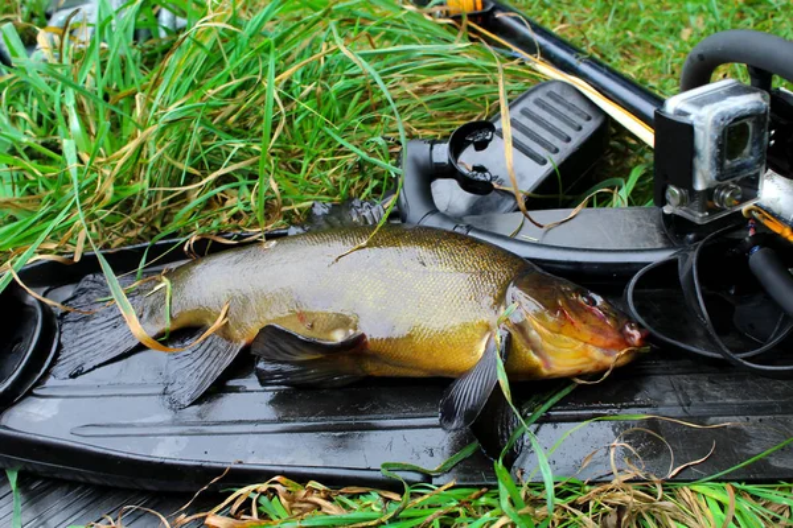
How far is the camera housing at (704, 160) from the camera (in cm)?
55.3
